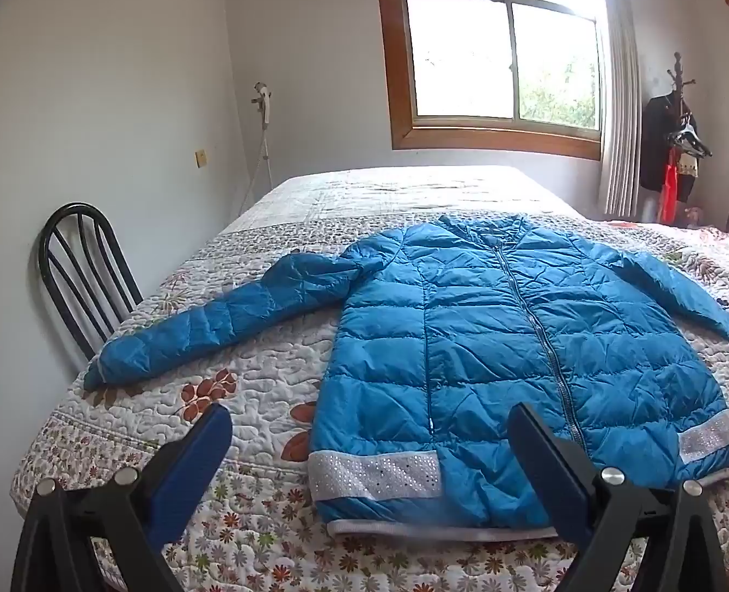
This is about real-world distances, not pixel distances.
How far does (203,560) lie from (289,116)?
6.987ft

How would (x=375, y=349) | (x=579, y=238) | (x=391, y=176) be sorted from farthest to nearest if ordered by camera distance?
1. (x=391, y=176)
2. (x=579, y=238)
3. (x=375, y=349)

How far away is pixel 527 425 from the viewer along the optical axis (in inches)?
3.70

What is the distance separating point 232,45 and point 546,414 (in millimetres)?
2380

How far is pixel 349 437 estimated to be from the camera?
245 millimetres

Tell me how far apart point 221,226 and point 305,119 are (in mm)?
821

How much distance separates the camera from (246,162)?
1.94 meters

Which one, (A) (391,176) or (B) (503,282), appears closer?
(B) (503,282)

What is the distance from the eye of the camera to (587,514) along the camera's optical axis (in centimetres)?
5.3

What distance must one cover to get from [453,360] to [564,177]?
2.19m

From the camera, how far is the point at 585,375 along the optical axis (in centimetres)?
26.3

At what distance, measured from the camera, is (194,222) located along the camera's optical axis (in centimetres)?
151.6

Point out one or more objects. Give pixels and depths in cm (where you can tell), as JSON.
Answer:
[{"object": "floral bedspread", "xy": [238, 409], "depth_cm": 31.5}, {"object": "black metal chair", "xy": [80, 278]}, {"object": "coat stand", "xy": [674, 142]}, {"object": "blue quilted puffer jacket", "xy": [505, 350], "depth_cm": 30.3}, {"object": "window", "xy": [500, 60]}]

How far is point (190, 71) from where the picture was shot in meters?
1.27

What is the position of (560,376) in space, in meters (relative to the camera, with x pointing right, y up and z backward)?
(0.185, -0.074, -0.270)

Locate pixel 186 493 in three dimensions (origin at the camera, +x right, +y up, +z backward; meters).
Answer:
(-0.048, -0.052, -0.069)

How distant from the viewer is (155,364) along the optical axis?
1.199ft

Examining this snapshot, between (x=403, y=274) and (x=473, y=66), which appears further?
(x=473, y=66)
